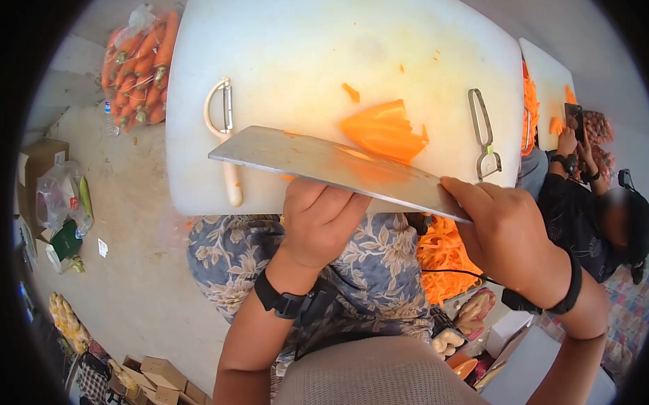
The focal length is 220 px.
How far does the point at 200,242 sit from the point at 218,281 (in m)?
0.053

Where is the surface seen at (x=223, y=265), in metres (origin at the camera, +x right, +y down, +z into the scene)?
(-0.122, 0.072, 0.228)

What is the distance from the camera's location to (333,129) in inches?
8.87

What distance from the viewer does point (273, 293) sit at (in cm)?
22.6

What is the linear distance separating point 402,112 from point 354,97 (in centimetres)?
5.4

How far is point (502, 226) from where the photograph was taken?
10.7 cm

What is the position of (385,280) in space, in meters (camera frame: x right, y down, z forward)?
(0.086, 0.112, 0.287)

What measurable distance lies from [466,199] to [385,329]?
304 mm

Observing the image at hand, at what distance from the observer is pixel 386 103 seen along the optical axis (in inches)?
8.45

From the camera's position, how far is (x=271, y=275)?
0.777 feet

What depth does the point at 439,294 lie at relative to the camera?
0.543 metres

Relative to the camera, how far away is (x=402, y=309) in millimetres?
333

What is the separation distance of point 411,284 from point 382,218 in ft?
0.480

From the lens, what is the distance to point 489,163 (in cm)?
26.6

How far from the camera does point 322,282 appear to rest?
0.274m

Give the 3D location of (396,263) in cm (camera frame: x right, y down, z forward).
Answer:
(10.3, 8.8, 28.8)

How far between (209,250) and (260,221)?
0.114m
